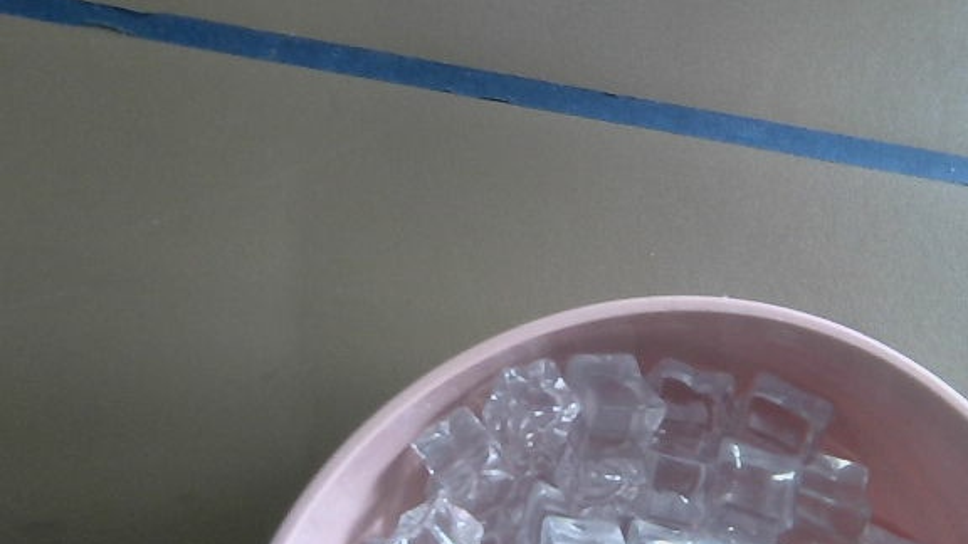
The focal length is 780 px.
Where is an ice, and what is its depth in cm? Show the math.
Position in the image: (531, 408)
Endpoints: (507, 462), (553, 363)
Apparent size = √((553 − 507)² + (462 − 363)²) = 109 px
Real size ≈ 3.1 cm
Depth = focal length × real size / apparent size = 780 × 3.1 / 109 = 22.2 cm
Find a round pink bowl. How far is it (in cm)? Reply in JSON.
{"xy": [953, 486], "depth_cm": 20.1}
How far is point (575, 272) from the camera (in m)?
0.272
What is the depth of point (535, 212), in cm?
27.2
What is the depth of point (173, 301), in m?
0.265
